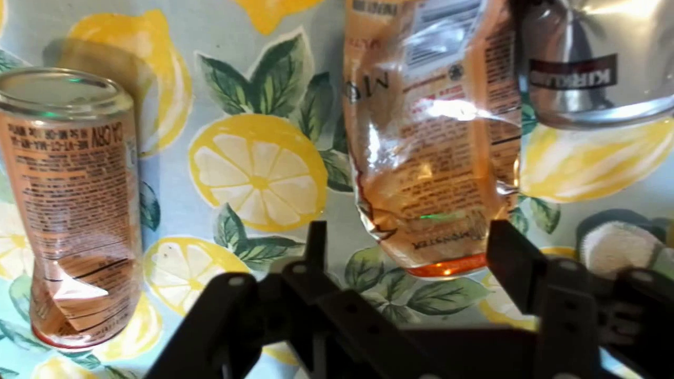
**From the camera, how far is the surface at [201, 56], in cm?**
approx. 19.5 centimeters

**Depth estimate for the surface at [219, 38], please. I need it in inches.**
approx. 7.5 inches

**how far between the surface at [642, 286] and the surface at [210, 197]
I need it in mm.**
approx. 208 millimeters

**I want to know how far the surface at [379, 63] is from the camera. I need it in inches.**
approx. 5.9 inches

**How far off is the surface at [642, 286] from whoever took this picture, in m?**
approx. 0.108 meters

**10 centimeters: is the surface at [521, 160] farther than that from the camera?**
yes

